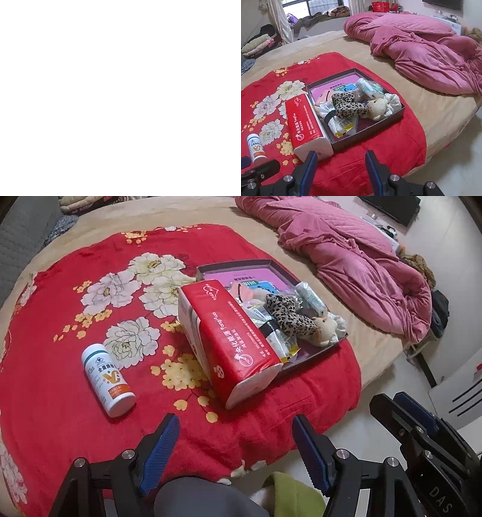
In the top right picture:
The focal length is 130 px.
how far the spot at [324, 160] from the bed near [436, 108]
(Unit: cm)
40.5 centimeters.
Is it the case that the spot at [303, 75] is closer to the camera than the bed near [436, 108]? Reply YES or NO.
NO.
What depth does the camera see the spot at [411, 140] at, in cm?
30.5 centimeters.
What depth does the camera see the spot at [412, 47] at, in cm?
51.5 centimeters.
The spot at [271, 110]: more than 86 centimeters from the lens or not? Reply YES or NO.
NO.
